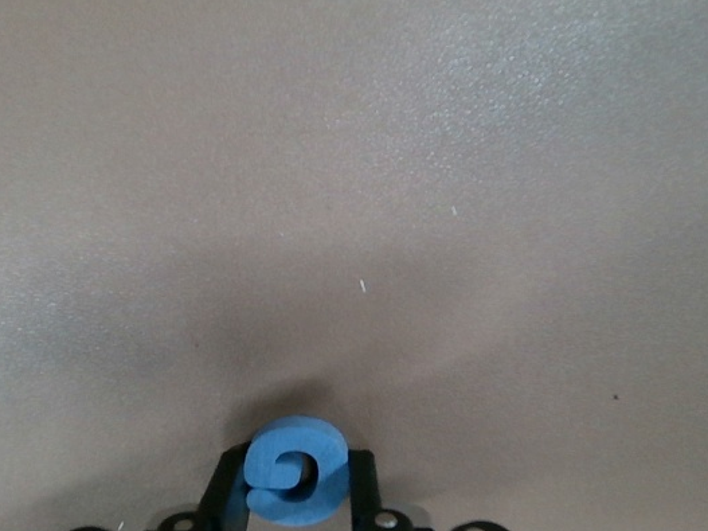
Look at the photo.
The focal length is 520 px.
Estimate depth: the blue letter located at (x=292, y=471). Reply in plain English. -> In this image, the depth of the blue letter located at (x=292, y=471) is roughly 14.6 cm.
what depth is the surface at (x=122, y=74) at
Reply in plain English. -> The camera's distance to the surface at (x=122, y=74) comes out to 14.1 cm.
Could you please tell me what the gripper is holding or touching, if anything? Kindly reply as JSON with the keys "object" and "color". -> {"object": "curved, letter-like piece", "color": "blue"}
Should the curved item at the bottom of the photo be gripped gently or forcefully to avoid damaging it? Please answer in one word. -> Gently
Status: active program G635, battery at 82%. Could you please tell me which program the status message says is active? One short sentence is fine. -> The active program is G635.
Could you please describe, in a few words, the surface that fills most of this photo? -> A plain, slightly shiny beige-grey surface
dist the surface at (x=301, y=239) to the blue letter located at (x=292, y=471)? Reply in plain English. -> The direct distance between the surface at (x=301, y=239) and the blue letter located at (x=292, y=471) works out to 6.6 cm.
